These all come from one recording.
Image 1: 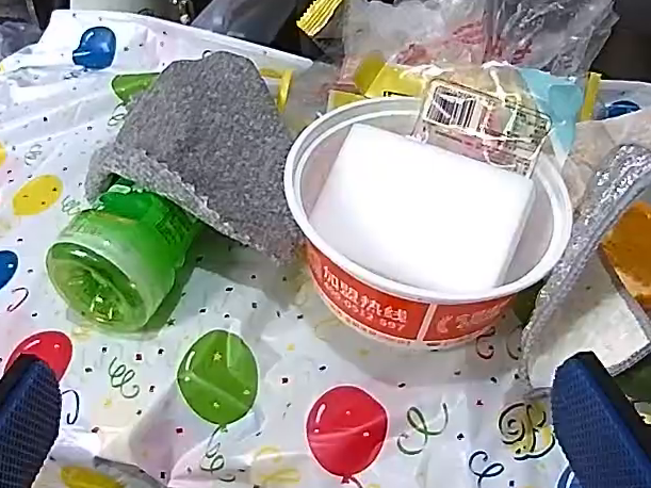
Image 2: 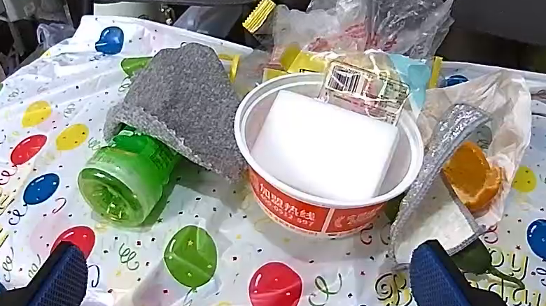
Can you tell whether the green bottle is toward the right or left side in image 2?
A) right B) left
B
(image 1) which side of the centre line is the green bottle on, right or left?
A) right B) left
B
